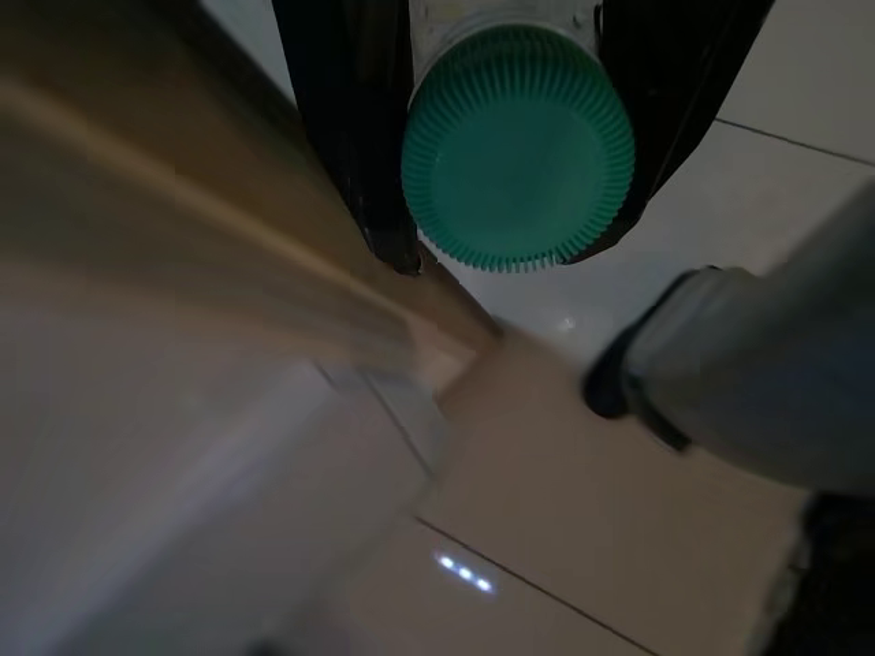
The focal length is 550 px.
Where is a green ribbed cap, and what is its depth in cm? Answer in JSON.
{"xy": [518, 149], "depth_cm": 6.9}
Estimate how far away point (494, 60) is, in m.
0.064
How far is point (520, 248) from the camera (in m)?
0.079
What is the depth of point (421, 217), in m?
0.076
